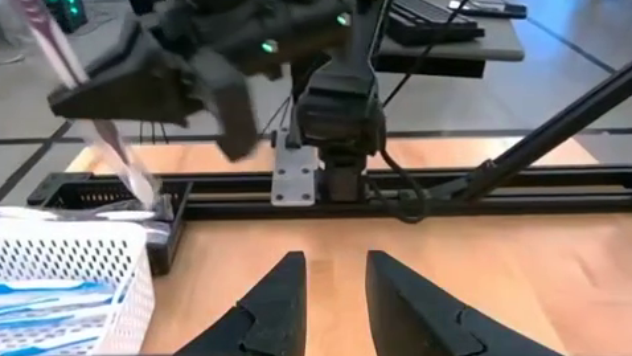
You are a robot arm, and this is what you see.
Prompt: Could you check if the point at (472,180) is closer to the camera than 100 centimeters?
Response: Yes

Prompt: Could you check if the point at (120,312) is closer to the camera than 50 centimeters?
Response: Yes

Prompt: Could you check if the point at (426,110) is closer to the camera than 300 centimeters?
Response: Yes

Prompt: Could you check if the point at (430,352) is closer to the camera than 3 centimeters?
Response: No

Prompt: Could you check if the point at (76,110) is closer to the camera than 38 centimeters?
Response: Yes

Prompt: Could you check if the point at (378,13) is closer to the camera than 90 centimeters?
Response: Yes

